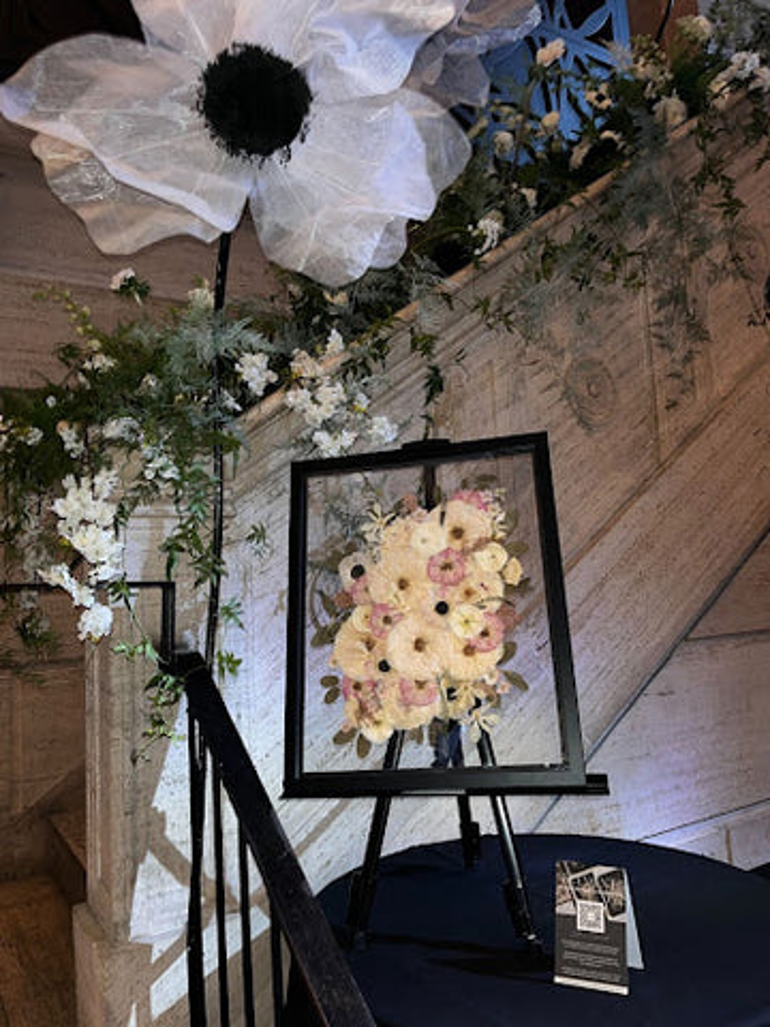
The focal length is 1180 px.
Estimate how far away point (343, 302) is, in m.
2.27
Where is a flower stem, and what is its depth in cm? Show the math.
Location: (219, 473)
Endpoints: (210, 666), (223, 234)
Size in the image = sqrt((223 - 210)^2 + (666 - 234)^2) = 432 px
Actual size: about 71.2 cm
Depth = focal length * actual size / size in the image = 1180 * 71.2 / 432 = 194.5 cm
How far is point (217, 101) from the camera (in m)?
1.64
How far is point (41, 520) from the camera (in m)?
2.19
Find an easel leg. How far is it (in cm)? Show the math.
Location: (510, 861)
Endpoints: (482, 732), (533, 953)
Size in the image = sqrt((533 - 482)^2 + (953 - 732)^2) = 227 px
Actual size: about 33.5 cm
Depth = focal length * actual size / size in the image = 1180 * 33.5 / 227 = 174.1 cm
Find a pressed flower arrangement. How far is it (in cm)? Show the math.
Location: (426, 619)
Endpoints: (364, 754), (471, 491)
Size in the image = sqrt((471 - 364)^2 + (754 - 491)^2) = 284 px
Actual size: about 41.0 cm
Depth = focal length * actual size / size in the image = 1180 * 41.0 / 284 = 170.4 cm
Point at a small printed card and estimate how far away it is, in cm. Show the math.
Location: (595, 927)
Endpoints: (584, 863), (604, 989)
Size in the image = sqrt((604 - 584)^2 + (989 - 863)^2) = 128 px
Actual size: about 18.2 cm
Depth = focal length * actual size / size in the image = 1180 * 18.2 / 128 = 167.8 cm
